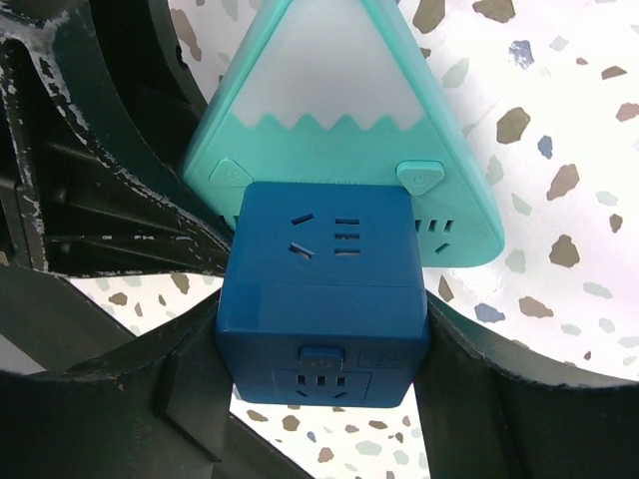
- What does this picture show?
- It shows a gripper with a blue cube-shaped socket adapter in front of a teal and white triangular one on a speckled surface.
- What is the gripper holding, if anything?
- A blue cube-shaped power adapter
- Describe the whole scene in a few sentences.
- A dark gripper holds a blue cube-shaped power adapter with socket slots on its faces. Behind it is a teal and white triangular power adapter, with a worn black object to the left. The surface underneath is white with brown, grey and greenish speckles.
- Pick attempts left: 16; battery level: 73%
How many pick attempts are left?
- There are 16 pick attempts left.
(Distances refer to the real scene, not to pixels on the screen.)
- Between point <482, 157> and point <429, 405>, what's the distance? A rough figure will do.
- About 148 mm
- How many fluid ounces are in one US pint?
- There are 16 fluid ounces in one US pint.
